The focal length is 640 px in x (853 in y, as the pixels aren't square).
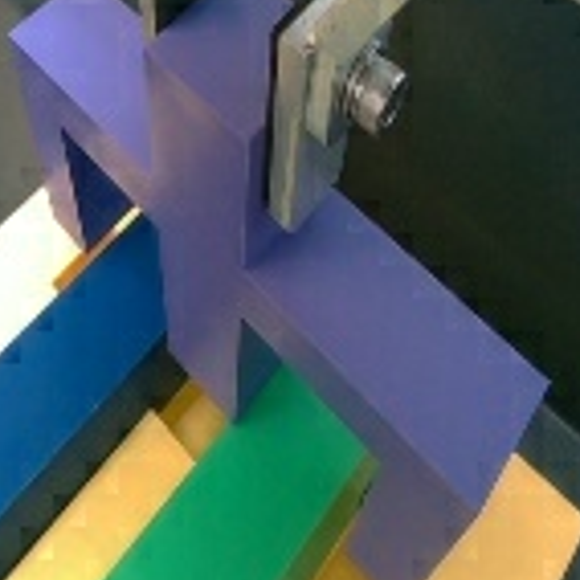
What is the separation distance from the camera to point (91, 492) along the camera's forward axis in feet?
0.711

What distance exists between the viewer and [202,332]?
0.192 meters

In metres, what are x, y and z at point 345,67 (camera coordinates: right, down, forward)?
(0.009, -0.029, 0.114)

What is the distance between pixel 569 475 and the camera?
29.4 centimetres

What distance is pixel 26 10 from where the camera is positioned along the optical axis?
41.3 cm

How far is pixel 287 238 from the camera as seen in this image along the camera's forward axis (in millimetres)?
161

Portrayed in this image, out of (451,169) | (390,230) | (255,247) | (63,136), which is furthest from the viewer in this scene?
(390,230)

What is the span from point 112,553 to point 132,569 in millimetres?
37

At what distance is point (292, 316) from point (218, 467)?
0.194 feet

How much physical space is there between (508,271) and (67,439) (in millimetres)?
200

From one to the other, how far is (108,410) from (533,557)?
0.473 feet

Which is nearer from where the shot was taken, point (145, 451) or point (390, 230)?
point (145, 451)

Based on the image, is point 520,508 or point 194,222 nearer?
point 194,222

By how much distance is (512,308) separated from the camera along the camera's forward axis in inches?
11.93

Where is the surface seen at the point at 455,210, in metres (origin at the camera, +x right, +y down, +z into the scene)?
(0.075, -0.028, 0.305)

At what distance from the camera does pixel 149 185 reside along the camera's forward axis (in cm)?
16.7

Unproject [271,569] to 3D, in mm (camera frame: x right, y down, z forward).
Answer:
(-6, 59, 180)

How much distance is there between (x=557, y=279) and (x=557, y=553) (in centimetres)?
9.6

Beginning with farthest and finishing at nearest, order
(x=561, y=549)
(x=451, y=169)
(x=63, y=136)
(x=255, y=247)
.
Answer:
(x=451, y=169) → (x=561, y=549) → (x=63, y=136) → (x=255, y=247)

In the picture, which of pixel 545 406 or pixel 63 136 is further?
pixel 545 406

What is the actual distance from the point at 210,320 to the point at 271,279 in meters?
0.035

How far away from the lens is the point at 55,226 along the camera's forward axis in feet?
0.878

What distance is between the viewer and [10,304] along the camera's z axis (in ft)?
0.819
